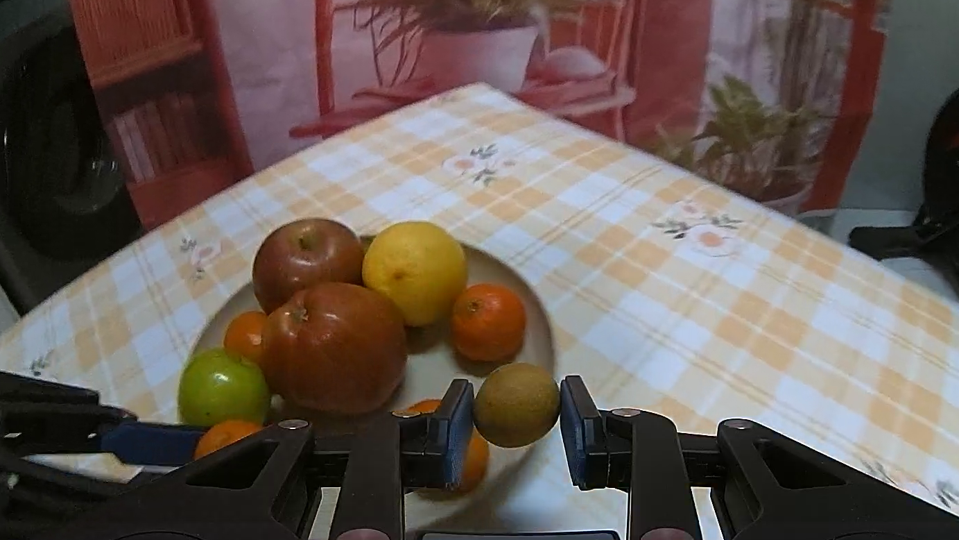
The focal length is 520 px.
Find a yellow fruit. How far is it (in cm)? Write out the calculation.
Position in the image: (415, 264)
Edge pixels: (379, 233), (453, 303)
Apparent size = sqrt((453 - 379)**2 + (303 - 233)**2) = 102 px
Real size ~ 5.3 cm
Distance from the camera = focal length * real size / apparent size = 520 * 5.3 / 102 = 27.0 cm
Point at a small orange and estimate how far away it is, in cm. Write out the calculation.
Position in the image: (488, 314)
Edge pixels: (488, 284), (488, 361)
Apparent size = 361 - 284 = 77 px
Real size ~ 3.9 cm
Distance from the camera = focal length * real size / apparent size = 520 * 3.9 / 77 = 26.3 cm
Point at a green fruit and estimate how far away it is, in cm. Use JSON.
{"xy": [222, 386], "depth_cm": 20.0}
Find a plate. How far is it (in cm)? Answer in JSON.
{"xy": [434, 364], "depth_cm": 26.7}
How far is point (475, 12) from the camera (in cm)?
57.7
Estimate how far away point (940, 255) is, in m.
1.026
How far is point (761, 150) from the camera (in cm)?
78.5
